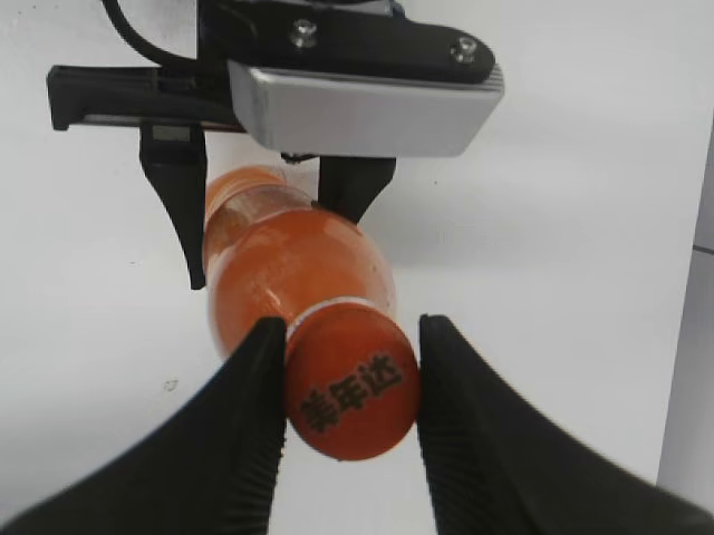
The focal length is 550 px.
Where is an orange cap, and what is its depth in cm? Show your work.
Location: (353, 389)
Edges: (353, 303), (353, 459)
Span in the image = 459 − 303 = 156 px
Actual span ≈ 3.1 cm
Distance from the camera = focal length × actual span / span in the image = 550 × 3.1 / 156 = 10.9 cm
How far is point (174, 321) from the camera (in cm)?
34.4
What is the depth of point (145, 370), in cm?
34.5
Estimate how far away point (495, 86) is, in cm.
15.3
